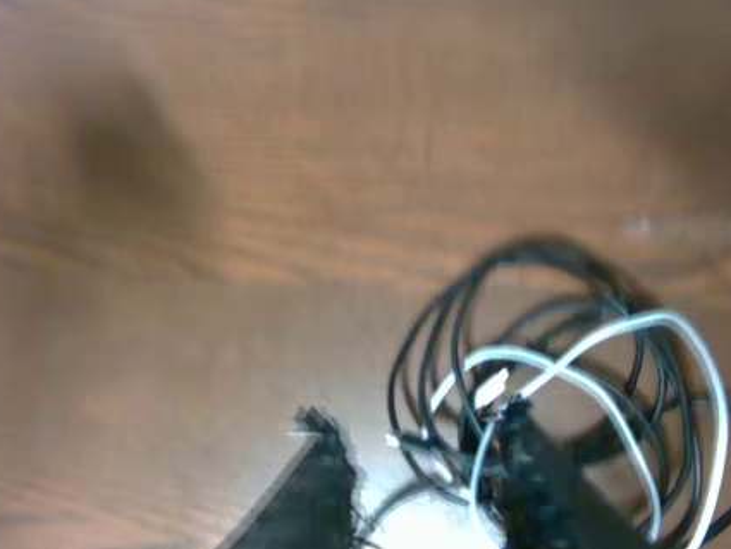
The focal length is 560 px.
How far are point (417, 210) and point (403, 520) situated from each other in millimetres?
197

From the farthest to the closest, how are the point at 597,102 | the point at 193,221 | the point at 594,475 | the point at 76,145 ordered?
the point at 76,145, the point at 193,221, the point at 597,102, the point at 594,475

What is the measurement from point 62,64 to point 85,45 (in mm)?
25

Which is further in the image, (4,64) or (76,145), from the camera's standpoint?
(4,64)

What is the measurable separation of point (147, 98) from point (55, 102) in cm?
8.7

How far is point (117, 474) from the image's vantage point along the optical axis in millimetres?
414

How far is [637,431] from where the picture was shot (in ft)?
1.031

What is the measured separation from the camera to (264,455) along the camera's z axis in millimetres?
383

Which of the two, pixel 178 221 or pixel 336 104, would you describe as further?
pixel 178 221

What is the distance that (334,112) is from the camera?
39.6cm

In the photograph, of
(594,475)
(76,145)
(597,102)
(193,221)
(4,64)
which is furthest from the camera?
(4,64)

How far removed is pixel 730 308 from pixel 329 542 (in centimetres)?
31.3

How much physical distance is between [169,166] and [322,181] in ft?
0.411

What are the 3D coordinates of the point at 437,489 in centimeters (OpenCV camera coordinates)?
(4.5, 13.3, 34.5)

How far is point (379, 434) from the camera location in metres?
0.360

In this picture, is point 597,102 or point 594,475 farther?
point 597,102

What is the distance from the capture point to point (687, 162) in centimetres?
32.2

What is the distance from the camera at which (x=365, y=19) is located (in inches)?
15.65

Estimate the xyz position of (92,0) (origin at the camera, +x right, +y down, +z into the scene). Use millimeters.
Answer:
(-226, -228, 476)

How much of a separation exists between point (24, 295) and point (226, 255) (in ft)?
0.579

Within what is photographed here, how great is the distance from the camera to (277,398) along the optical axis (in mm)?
384

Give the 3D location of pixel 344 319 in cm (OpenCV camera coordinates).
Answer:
(-1.3, 3.0, 37.6)

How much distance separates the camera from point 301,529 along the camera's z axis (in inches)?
2.63
